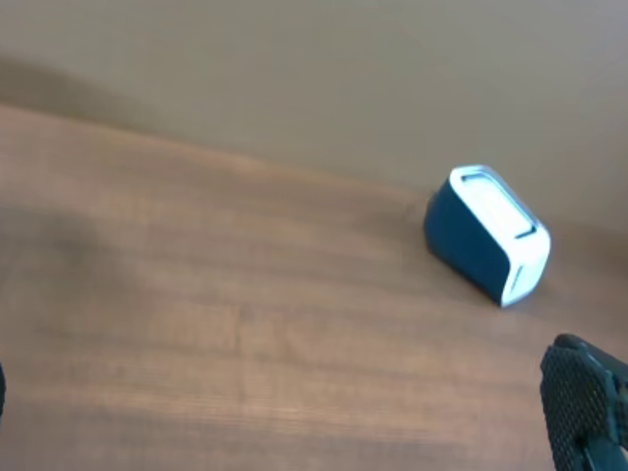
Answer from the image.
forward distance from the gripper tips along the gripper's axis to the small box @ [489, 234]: 35 cm.
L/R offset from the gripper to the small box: Right by 20 cm.
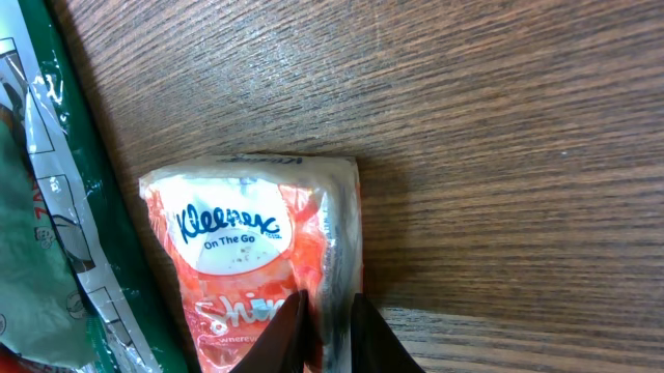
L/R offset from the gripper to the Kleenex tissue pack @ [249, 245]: Left by 2 cm.
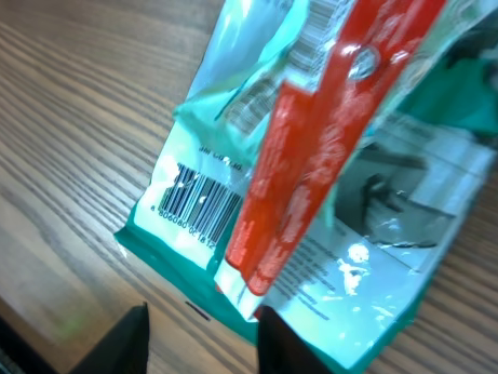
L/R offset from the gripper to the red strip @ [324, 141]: Right by 4 cm.
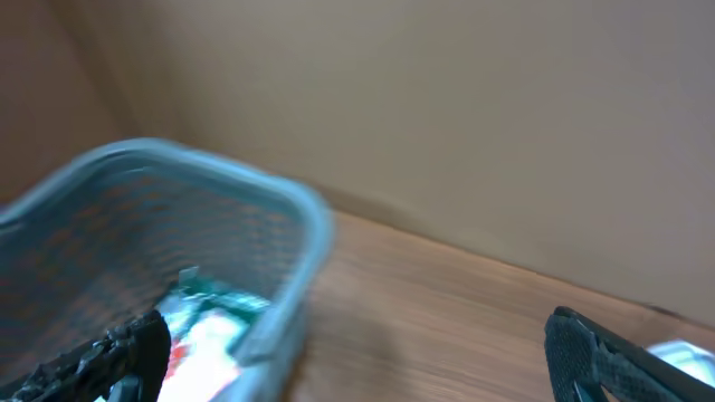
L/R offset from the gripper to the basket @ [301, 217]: Left by 6 cm.
